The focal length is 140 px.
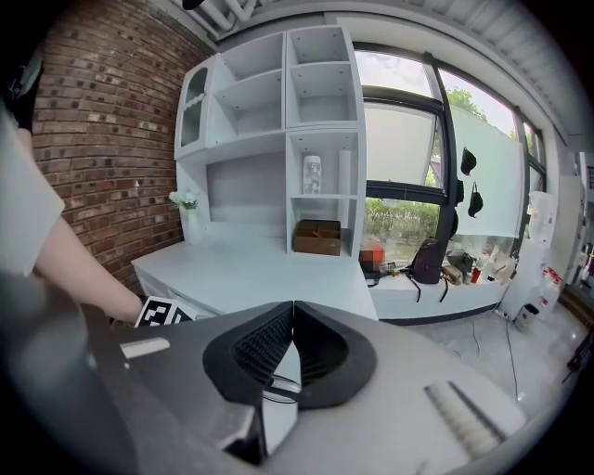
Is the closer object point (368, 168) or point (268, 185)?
point (268, 185)

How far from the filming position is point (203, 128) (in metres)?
0.516

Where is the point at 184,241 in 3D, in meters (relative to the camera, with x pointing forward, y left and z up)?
(0.756, 0.705, -0.050)

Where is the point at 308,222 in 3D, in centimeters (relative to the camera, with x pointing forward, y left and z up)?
(65.7, -6.3, 5.5)

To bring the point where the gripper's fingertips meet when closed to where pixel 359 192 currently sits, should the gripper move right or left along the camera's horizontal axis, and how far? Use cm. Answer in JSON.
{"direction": "right", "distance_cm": 23.4}

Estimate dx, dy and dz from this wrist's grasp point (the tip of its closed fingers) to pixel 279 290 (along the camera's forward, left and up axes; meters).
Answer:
(0.257, 0.035, -0.102)

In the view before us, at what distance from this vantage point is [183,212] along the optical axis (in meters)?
0.688

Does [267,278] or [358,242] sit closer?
[267,278]

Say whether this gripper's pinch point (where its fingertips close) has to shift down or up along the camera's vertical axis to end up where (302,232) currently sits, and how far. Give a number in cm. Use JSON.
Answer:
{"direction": "up", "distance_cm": 6.0}

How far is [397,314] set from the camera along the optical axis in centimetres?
86.0

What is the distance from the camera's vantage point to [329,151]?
2.205ft

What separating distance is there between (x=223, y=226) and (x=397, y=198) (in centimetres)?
130.3

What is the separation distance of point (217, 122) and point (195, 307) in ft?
2.744

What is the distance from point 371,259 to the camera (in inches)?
41.08

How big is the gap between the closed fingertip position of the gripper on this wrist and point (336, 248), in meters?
0.456

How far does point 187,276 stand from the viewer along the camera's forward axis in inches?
16.14

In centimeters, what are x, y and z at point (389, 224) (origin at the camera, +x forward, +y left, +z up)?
(106.6, -80.3, 8.4)

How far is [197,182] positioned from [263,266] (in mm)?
766

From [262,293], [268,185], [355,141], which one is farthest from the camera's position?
[268,185]

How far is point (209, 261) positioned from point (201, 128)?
2.105 feet

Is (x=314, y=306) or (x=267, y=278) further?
(x=267, y=278)

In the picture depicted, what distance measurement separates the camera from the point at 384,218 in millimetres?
1063

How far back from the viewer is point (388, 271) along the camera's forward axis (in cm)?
99.9

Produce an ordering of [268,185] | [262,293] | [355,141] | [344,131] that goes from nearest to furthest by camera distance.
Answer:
[262,293], [344,131], [355,141], [268,185]

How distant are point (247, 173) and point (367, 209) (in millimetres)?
947

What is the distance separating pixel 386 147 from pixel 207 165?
141.8cm

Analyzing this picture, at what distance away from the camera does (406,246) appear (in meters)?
1.077
